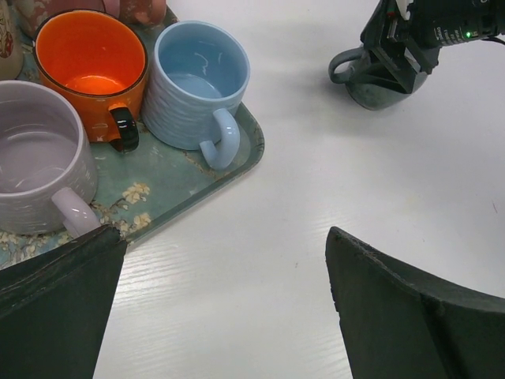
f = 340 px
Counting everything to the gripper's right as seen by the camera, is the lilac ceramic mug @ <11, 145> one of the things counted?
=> no
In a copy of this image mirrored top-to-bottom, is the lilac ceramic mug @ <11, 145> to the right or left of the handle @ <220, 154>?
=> left
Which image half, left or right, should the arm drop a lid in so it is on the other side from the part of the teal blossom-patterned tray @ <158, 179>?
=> right
